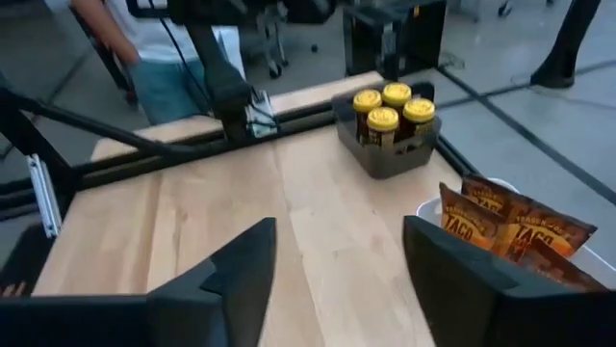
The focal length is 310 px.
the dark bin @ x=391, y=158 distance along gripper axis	403mm.
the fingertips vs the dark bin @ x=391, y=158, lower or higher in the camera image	Lower.
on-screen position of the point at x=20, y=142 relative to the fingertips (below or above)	Above.
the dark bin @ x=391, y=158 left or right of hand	Right.
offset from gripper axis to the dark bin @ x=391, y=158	Right: 126mm / down: 103mm.
